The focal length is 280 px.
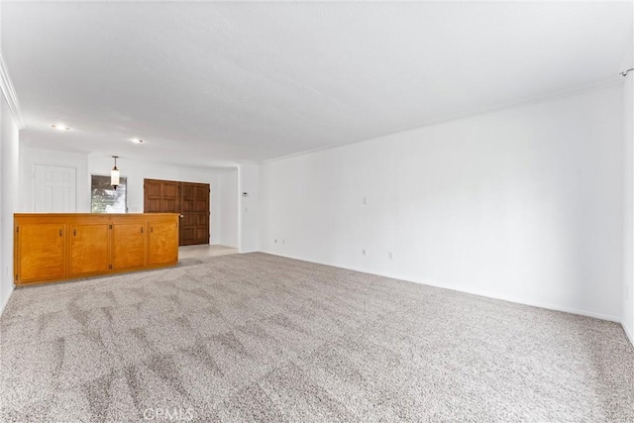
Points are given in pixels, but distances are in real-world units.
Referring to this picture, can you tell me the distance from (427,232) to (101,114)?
5.01 m

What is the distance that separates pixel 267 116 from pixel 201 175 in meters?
6.00

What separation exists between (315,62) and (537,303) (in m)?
3.68

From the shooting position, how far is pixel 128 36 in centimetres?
213

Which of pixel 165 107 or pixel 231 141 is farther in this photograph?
pixel 231 141

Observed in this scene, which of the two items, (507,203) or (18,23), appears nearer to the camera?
(18,23)

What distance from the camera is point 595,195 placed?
301 cm

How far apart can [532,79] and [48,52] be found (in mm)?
4496

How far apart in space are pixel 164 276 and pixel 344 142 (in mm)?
3994

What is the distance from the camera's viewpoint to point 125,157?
23.0 ft

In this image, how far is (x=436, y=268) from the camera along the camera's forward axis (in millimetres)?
4266

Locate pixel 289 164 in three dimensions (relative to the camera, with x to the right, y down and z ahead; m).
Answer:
(-0.67, -1.15, 6.87)

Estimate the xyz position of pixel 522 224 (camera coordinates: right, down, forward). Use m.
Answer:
(2.54, 0.16, 3.45)

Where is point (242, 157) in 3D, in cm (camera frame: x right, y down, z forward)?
(-183, -133, 682)

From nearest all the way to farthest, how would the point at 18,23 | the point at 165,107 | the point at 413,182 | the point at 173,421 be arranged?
the point at 173,421, the point at 18,23, the point at 165,107, the point at 413,182

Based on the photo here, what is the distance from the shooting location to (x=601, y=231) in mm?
2973

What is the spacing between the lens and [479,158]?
12.6 feet

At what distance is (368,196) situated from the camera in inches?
205

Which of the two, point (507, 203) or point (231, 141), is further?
point (231, 141)

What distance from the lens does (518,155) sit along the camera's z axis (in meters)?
3.49

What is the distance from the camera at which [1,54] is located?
7.93 ft

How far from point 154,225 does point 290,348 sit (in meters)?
4.40

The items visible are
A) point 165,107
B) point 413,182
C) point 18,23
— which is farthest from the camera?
point 413,182
